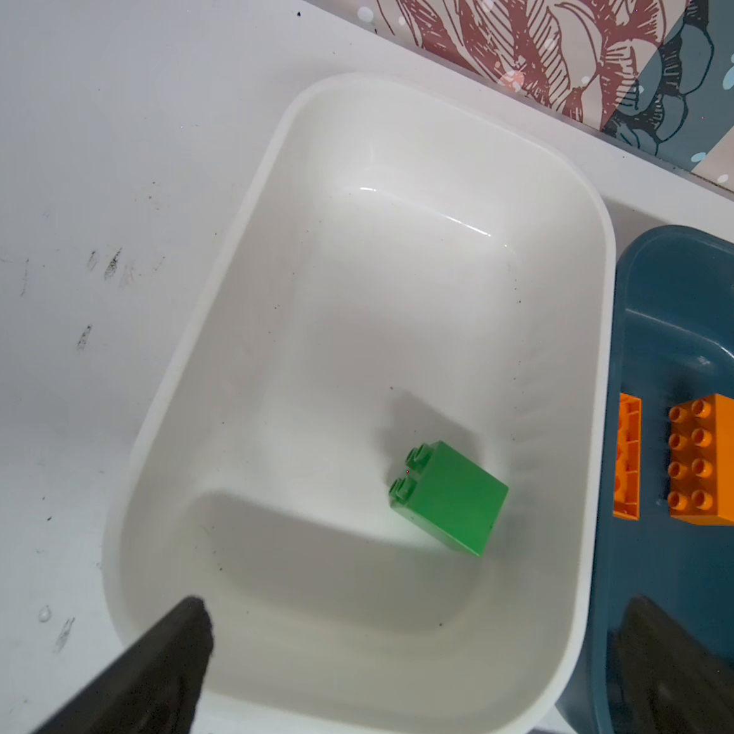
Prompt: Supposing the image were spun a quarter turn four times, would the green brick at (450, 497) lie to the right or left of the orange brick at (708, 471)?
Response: Left.

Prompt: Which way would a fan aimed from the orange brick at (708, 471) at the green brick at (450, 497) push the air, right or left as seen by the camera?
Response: Left.

